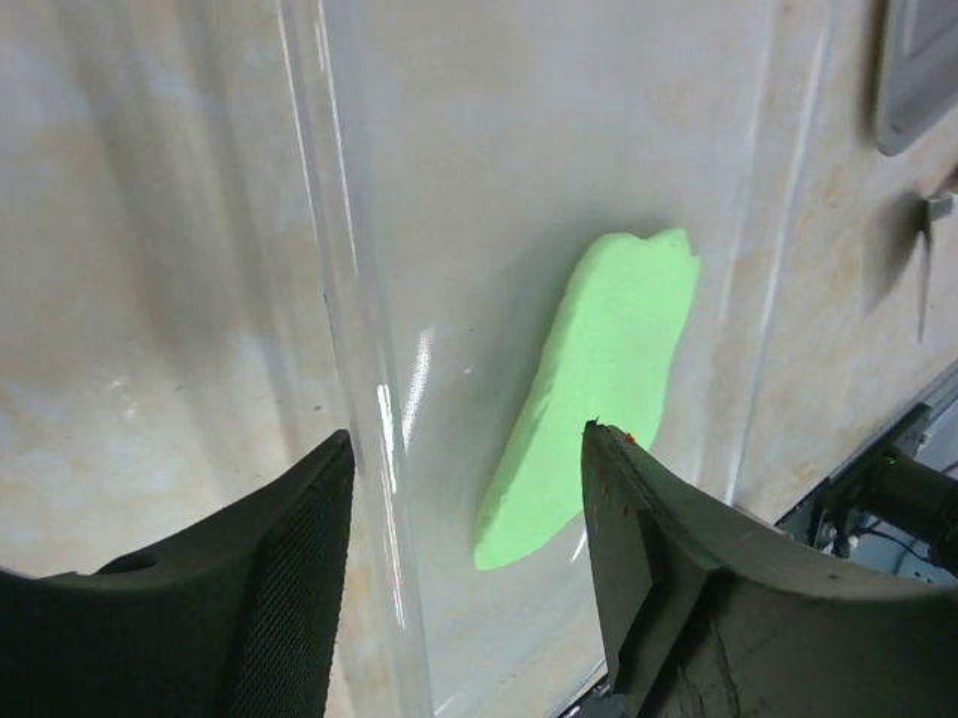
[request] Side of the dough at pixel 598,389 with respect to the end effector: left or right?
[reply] Right
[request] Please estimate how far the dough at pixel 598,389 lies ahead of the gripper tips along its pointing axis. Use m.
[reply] Roughly 0.077 metres
